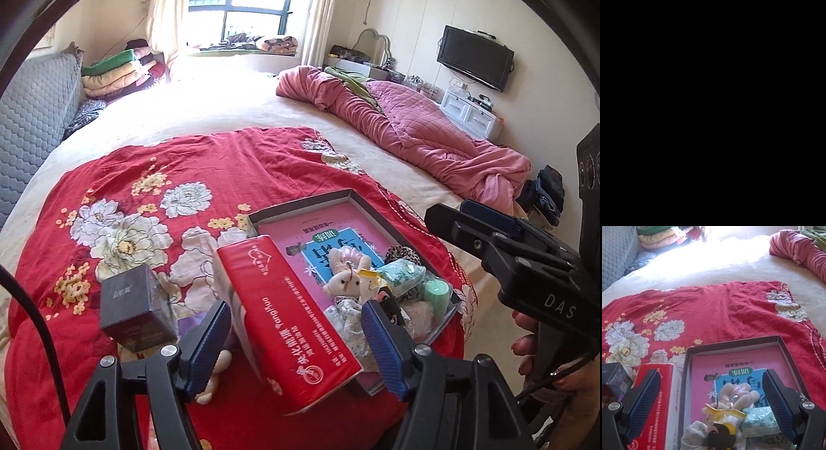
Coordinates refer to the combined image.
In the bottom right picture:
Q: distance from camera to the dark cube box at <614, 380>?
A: Somewhere near 31.8 cm.
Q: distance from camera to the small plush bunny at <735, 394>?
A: Somewhere near 27.8 cm.
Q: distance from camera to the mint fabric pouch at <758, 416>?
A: Somewhere near 21.9 cm.
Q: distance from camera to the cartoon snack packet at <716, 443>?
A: Somewhere near 18.7 cm.
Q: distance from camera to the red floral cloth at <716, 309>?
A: Somewhere near 57.6 cm.
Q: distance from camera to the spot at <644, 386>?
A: Somewhere near 9.5 cm.
